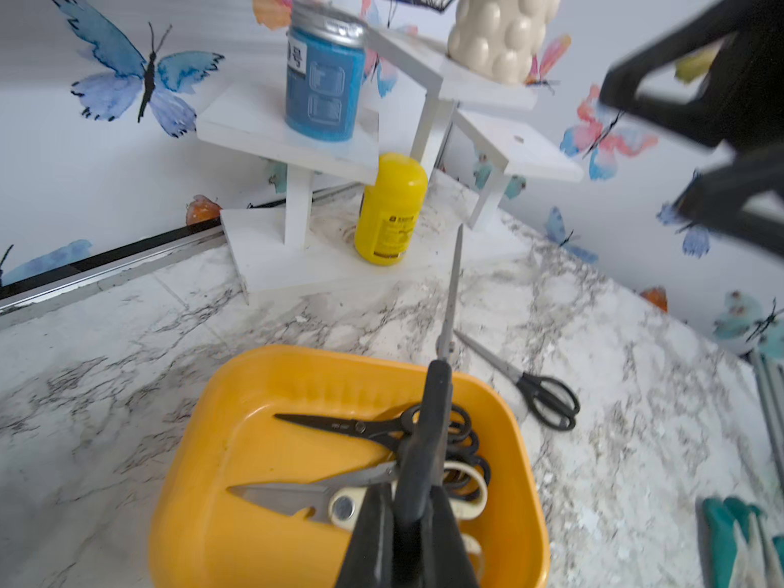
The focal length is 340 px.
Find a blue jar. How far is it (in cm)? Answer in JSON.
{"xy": [326, 34], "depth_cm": 26.3}
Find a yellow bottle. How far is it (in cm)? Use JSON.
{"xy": [393, 199], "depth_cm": 38.9}
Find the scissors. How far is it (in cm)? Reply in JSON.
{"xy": [545, 399], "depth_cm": 39.7}
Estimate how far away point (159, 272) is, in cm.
36.4
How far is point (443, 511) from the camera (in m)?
0.081
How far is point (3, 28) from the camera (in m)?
0.242
